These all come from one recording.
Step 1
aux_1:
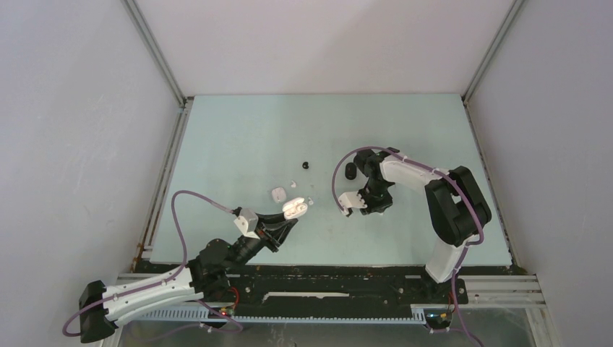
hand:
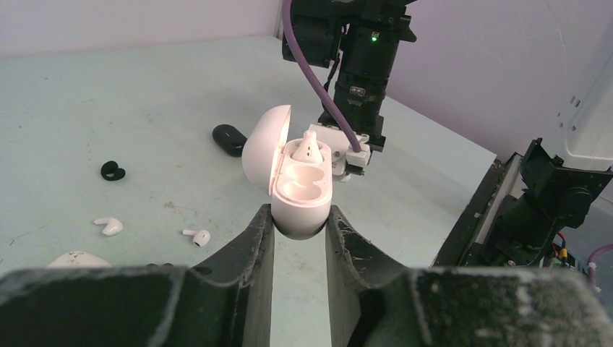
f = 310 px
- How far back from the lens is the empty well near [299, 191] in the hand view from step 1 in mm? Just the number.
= 125
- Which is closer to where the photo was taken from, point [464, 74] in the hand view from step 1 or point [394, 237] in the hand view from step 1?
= point [394, 237] in the hand view from step 1
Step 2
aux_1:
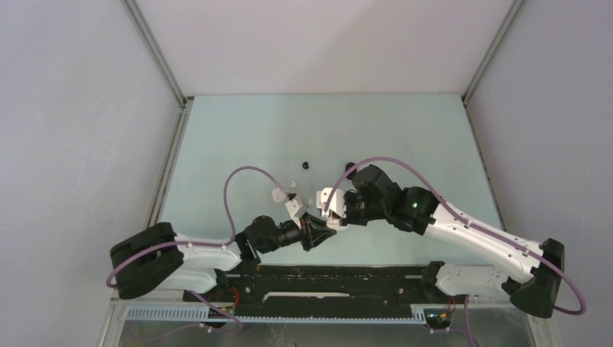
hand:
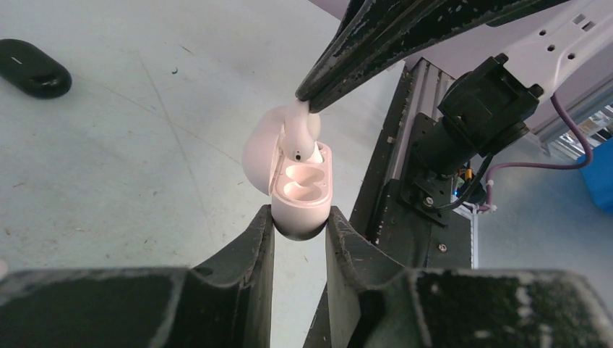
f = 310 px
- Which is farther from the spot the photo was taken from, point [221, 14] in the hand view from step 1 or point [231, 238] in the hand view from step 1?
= point [221, 14] in the hand view from step 1
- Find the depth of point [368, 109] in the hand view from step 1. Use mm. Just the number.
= 345
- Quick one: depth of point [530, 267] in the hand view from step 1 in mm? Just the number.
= 411
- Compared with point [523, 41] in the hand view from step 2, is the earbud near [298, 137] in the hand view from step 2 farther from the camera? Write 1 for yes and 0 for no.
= 0
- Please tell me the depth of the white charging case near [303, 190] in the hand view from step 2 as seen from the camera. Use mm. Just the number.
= 126
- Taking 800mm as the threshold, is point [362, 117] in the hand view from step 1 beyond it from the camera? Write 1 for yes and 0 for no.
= 0
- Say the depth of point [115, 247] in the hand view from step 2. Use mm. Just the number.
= 227
